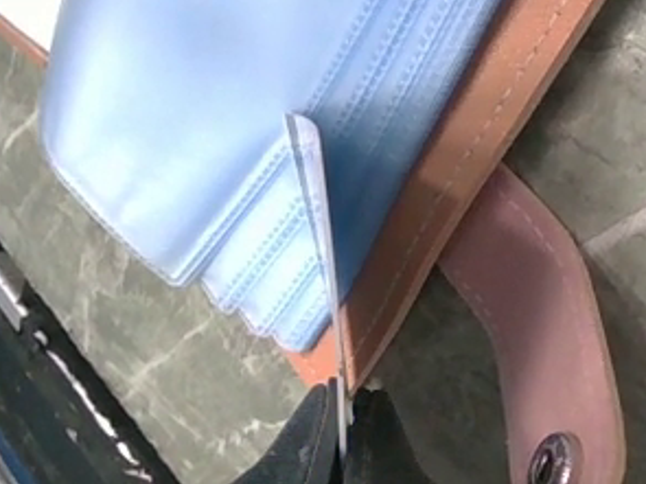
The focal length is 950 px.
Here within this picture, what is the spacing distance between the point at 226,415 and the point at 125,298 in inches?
1.59

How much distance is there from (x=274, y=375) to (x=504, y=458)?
57mm

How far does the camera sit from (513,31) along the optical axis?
0.121 m

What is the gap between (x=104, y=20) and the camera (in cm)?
16.8

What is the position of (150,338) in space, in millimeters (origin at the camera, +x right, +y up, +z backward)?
(-40, -23, -226)

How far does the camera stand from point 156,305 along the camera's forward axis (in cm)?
22.0

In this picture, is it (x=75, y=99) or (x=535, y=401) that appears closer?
(x=535, y=401)

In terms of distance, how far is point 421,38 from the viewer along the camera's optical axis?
127mm

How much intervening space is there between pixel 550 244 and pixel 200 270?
0.239 feet

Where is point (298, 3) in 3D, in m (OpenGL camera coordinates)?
(-0.003, 0.034, -0.139)

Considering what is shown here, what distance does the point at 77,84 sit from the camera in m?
0.178

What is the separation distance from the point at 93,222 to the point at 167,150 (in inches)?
2.74

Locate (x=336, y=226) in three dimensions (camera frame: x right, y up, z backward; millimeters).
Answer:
(2, 2, -149)

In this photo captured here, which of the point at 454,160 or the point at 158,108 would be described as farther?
the point at 158,108

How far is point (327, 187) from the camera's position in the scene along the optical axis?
0.147m

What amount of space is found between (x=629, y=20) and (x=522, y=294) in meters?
0.040

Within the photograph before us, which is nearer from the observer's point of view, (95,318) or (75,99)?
(75,99)

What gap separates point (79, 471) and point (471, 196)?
182 mm

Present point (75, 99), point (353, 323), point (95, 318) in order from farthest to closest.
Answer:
point (95, 318) → point (75, 99) → point (353, 323)

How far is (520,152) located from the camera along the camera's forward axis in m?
0.134

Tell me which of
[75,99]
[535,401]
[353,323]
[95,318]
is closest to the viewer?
[535,401]

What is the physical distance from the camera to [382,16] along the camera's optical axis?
0.130 m

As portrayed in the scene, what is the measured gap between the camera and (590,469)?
117mm
